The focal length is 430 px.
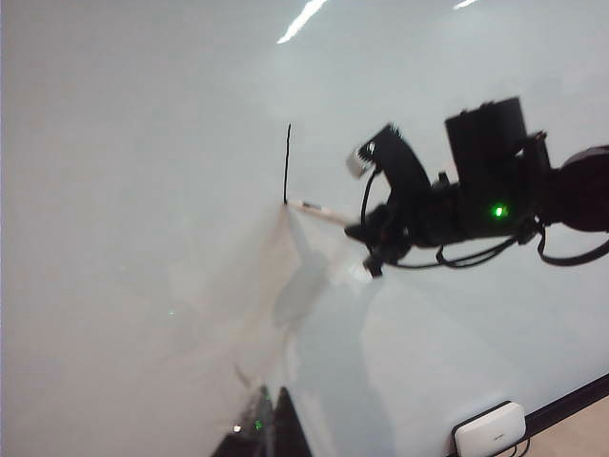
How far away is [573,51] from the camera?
26.69 inches

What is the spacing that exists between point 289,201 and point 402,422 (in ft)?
1.28

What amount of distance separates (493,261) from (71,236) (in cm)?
59.7

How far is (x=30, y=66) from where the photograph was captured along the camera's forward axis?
1.538 ft

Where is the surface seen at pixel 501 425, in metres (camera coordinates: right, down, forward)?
(0.316, 0.316, 0.690)

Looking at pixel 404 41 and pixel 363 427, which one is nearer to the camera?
pixel 404 41

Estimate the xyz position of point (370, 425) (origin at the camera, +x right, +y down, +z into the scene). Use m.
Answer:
(0.099, 0.296, 0.653)

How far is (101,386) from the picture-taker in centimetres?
53.2

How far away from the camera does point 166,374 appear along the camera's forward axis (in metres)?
0.55

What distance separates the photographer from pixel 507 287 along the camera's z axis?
699 mm

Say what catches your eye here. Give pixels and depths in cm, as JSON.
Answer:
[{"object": "thin black stroke", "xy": [287, 161], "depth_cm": 56.5}]

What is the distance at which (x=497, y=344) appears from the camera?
0.71 metres

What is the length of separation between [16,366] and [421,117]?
599 mm

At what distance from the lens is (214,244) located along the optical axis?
1.807 feet

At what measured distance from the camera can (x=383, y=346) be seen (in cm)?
64.3

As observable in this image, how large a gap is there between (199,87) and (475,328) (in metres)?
0.54

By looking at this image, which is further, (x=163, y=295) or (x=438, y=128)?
(x=438, y=128)

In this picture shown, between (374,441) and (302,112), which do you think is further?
(374,441)
